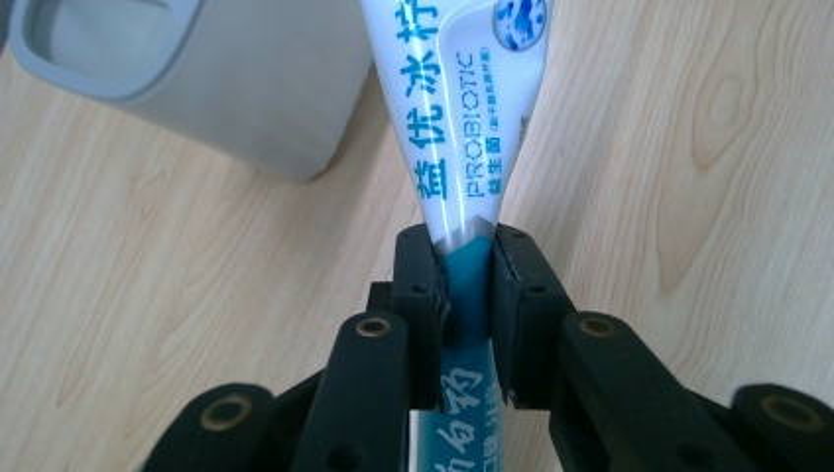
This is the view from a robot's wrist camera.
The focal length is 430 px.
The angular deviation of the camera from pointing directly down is 17 degrees.
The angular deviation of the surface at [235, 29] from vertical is 3 degrees.
